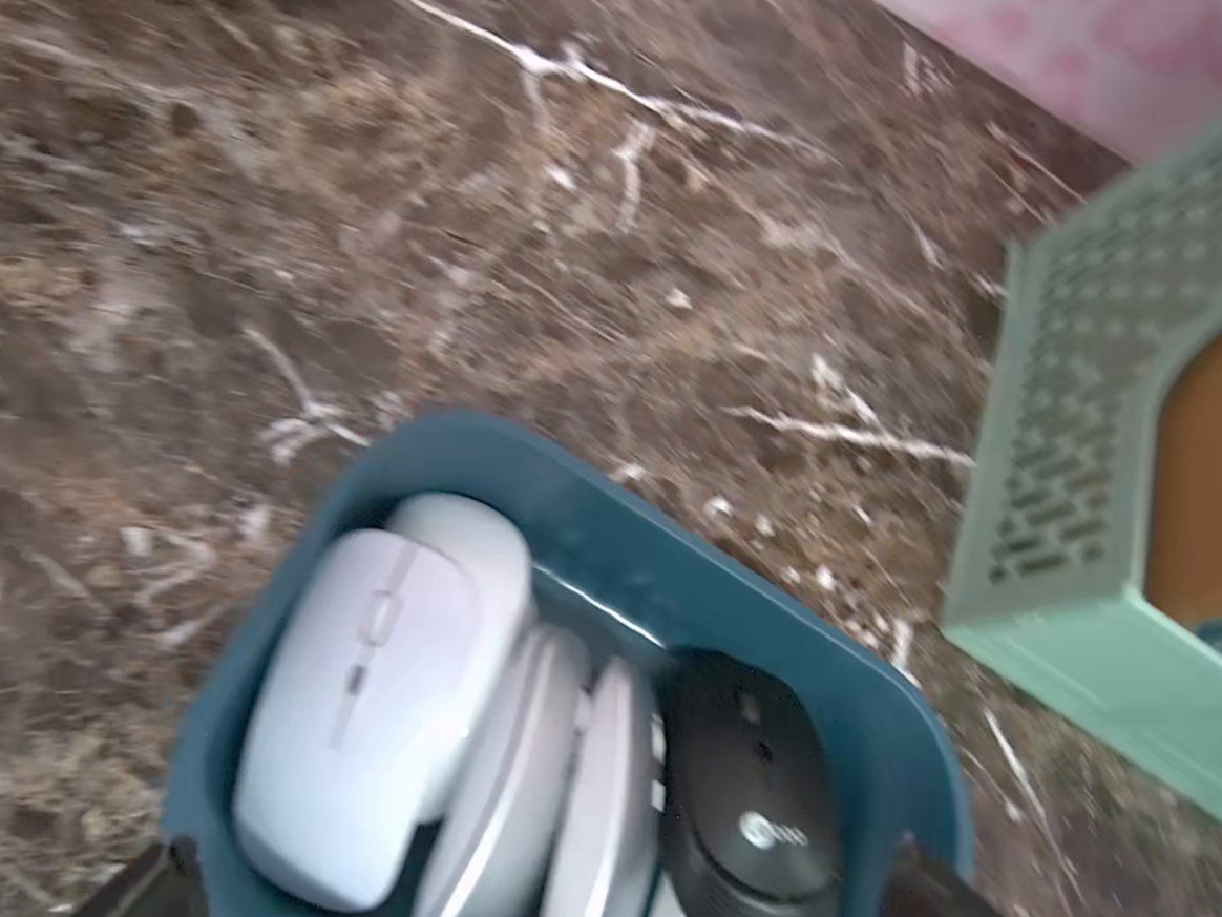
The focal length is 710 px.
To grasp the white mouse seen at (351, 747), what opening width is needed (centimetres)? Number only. 6.0
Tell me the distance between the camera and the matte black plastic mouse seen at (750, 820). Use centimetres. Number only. 22.6
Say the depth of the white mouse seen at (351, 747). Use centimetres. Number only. 20.2
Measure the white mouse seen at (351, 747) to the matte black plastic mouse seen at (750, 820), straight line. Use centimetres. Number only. 12.8
